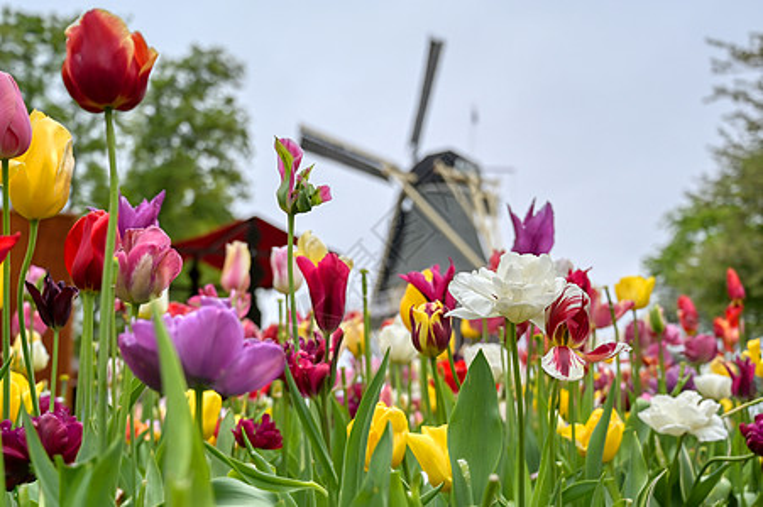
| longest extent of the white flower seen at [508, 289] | 3.4 inches |
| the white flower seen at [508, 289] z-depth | 39.9 inches |
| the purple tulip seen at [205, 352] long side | 4.3 inches |
